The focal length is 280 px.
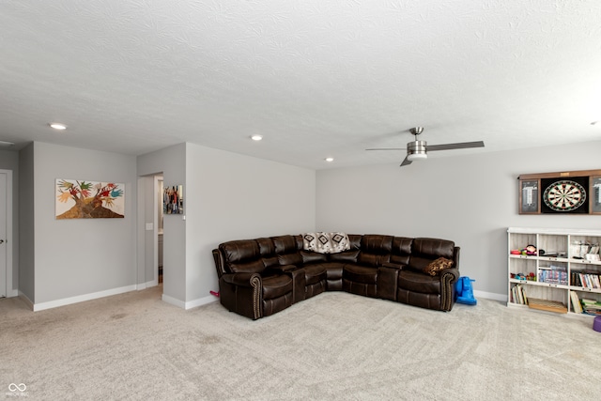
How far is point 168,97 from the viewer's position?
2.48 meters

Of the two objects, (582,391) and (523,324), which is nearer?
(582,391)

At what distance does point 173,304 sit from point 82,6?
3988mm

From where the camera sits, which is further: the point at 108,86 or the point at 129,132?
the point at 129,132

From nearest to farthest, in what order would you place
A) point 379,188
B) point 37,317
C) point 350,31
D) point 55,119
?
point 350,31
point 55,119
point 37,317
point 379,188

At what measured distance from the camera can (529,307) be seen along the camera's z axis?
4.14 meters

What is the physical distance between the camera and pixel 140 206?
5211 mm

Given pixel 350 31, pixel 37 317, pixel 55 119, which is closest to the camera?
pixel 350 31

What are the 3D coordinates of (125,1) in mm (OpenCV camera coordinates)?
(-826, -939, 1336)

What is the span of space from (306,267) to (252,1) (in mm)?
4079

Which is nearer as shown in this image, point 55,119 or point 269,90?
point 269,90

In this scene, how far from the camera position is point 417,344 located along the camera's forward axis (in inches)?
120

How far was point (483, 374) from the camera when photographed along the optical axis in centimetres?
251

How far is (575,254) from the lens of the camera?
4.01m

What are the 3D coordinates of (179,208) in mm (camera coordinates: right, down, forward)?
(-1792, 126, 4207)

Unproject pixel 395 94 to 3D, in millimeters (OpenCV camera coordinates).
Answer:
(813, -905, 2416)

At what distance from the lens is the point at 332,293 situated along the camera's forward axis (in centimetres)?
494

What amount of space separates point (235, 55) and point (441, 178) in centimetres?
454

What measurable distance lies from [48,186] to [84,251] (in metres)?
1.12

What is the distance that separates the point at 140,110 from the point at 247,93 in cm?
121

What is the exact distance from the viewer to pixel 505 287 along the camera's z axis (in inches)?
180

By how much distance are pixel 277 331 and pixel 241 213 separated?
2.21m

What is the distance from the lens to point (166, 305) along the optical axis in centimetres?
430
